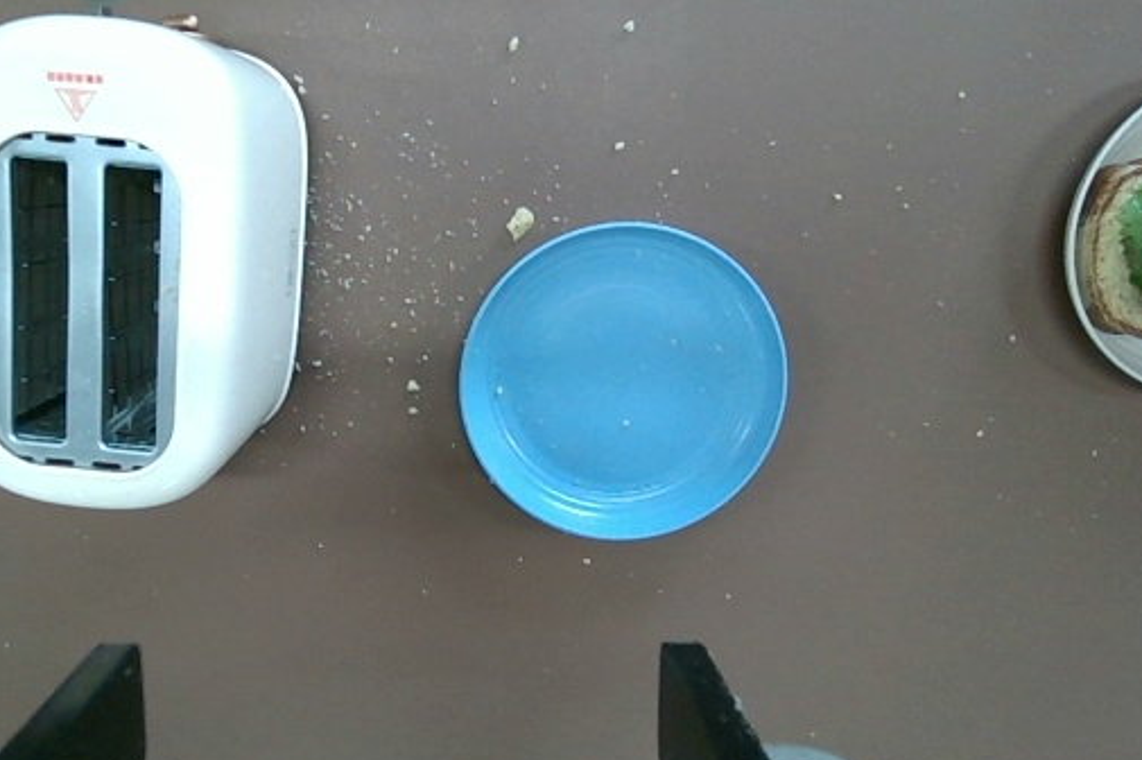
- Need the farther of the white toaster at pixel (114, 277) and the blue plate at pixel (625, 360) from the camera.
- The blue plate
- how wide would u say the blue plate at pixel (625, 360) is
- ~19.8 centimetres
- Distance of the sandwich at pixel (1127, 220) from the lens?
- ~49.9 centimetres
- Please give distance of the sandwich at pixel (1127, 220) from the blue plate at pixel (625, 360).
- ~29.6 centimetres
